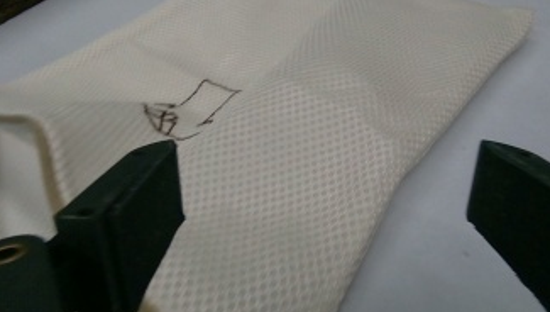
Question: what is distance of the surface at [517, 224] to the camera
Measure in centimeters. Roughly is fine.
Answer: Approx. 8 centimeters

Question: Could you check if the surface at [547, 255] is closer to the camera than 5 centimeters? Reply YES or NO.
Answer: NO

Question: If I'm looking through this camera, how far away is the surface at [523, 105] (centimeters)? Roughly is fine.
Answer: Approx. 21 centimeters

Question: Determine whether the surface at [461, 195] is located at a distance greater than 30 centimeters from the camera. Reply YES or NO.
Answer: NO

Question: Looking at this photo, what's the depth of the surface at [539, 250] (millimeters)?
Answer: Approx. 74 millimeters

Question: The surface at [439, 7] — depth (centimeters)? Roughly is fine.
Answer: Approx. 28 centimeters

